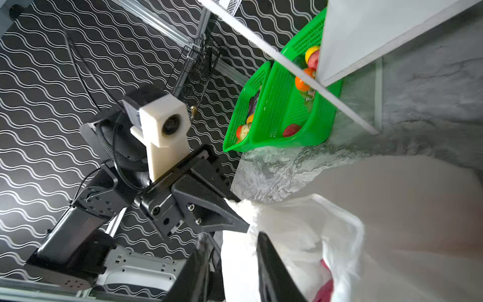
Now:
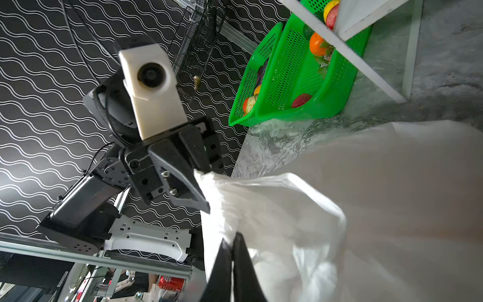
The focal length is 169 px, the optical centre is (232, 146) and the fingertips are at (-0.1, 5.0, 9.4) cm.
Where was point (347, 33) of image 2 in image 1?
[326, 82]
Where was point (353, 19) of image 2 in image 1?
[330, 71]
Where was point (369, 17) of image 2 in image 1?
[342, 72]
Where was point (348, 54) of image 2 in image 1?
[327, 96]
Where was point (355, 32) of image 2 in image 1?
[332, 81]
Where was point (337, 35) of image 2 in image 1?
[318, 82]
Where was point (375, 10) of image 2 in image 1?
[347, 68]
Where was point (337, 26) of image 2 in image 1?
[318, 75]
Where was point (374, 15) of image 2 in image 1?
[347, 71]
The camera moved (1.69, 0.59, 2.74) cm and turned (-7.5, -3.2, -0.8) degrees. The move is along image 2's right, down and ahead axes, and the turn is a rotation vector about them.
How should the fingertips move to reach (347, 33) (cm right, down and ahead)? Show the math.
Match in image 1: (326, 82)
Lens distortion: small, but non-square pixels can throw off triangulation
Estimated depth ≈ 19.5 cm
Right of the camera ≈ 13.3 cm
Down from the camera ≈ -12.2 cm
Offset = (right, down, depth) - fingertips = (13.3, -12.2, 19.5) - (-0.1, 5.0, 9.4) = (13.4, -17.2, 10.1) cm
Is that point where the fingertips would close? no
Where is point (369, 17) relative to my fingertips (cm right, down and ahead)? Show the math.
Match in image 1: (342, 72)
Lens distortion: small, but non-square pixels can throw off triangulation
Estimated depth ≈ 17.2 cm
Right of the camera ≈ 14.0 cm
Down from the camera ≈ -12.3 cm
Offset = (right, down, depth) - fingertips = (14.0, -12.3, 17.2) - (-0.1, 5.0, 9.4) = (14.1, -17.3, 7.8) cm
Is that point where the fingertips would close? no
